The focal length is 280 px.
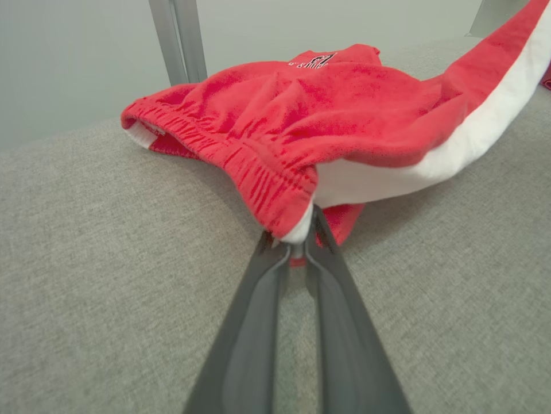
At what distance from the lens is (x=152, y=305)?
0.130 metres

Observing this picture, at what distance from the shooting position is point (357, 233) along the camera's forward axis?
6.11 inches

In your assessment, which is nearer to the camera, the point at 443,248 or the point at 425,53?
the point at 443,248

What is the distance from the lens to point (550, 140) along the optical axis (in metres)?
0.227

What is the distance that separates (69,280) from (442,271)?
186 mm

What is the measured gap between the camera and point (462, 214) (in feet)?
0.547

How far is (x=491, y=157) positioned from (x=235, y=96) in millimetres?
201

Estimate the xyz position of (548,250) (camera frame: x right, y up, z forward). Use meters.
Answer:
(0.158, -0.025, 0.151)

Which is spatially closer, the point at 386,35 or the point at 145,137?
the point at 145,137

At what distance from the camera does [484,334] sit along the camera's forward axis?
0.398 feet

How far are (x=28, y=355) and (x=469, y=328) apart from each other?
0.190m

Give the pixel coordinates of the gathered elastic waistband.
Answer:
(243, 161)

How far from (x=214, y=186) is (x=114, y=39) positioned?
1.431 ft

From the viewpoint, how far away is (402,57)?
37.3 centimetres

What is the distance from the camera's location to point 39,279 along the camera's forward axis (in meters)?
0.139

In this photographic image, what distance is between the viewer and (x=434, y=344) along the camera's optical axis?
119 mm

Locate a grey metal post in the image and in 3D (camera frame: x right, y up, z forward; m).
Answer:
(179, 41), at (-0.175, 0.303, 0.504)

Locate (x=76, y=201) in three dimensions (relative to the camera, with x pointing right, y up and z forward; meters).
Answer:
(-0.123, 0.003, 0.176)

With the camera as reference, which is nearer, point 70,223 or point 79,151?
point 70,223
